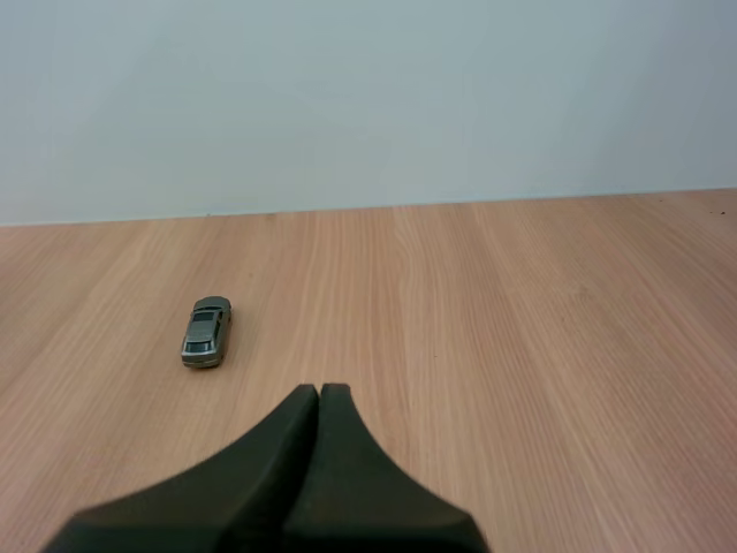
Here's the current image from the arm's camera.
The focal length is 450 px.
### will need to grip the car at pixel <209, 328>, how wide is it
Probably around 28mm.

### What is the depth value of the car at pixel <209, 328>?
The depth is 306mm.

